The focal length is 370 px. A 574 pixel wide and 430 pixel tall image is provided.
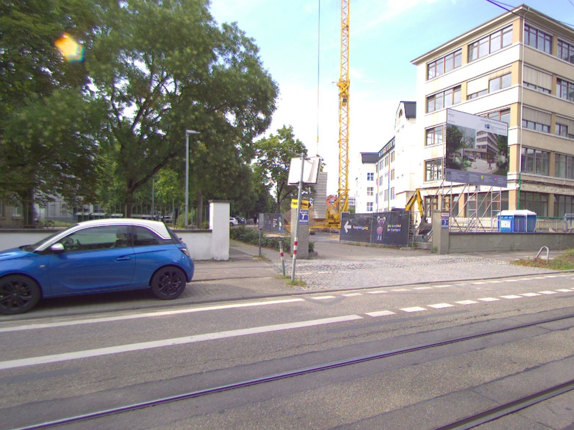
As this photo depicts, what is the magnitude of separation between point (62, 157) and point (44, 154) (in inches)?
105

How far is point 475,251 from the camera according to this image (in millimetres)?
16892

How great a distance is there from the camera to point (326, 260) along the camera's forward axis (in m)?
12.6

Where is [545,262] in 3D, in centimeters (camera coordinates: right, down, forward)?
(1021, 180, 1385)

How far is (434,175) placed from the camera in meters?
47.0

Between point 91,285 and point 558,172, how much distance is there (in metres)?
45.8

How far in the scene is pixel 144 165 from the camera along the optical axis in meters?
18.0

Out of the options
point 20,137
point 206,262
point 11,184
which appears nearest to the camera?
point 206,262

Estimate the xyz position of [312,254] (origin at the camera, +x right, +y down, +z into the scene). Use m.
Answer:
(1.01, 1.46, 14.01)

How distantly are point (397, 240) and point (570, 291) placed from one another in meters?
11.7

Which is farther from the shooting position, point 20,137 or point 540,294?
point 20,137

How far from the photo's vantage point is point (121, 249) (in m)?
6.92

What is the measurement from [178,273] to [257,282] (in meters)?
1.99

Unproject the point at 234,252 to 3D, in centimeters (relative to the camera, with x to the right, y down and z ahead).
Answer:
(-196, 134, 1408)

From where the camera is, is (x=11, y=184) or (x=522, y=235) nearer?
(x=11, y=184)

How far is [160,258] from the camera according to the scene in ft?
23.4

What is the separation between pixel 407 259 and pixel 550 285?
5617 millimetres

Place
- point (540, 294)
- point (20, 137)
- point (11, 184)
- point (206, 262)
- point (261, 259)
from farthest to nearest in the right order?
point (11, 184) > point (20, 137) > point (261, 259) > point (206, 262) > point (540, 294)

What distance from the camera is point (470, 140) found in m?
18.7

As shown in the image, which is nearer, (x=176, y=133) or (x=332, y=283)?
(x=332, y=283)

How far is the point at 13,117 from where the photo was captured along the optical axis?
15137mm

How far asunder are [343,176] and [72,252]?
3705 cm

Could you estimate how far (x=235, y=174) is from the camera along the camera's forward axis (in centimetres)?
2050
